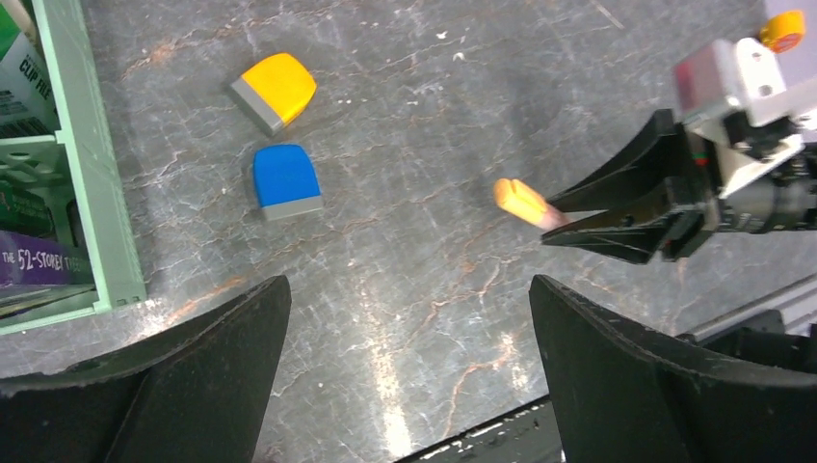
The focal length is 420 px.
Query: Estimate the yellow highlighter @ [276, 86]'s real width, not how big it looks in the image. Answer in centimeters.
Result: 5.5
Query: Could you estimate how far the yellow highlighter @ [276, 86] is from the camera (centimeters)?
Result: 29.7
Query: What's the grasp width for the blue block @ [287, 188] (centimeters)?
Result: 4.2
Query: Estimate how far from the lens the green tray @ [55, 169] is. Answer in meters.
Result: 0.224
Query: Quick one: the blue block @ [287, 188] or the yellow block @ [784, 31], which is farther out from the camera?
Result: yellow block
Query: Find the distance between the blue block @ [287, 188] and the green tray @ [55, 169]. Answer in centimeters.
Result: 12.6
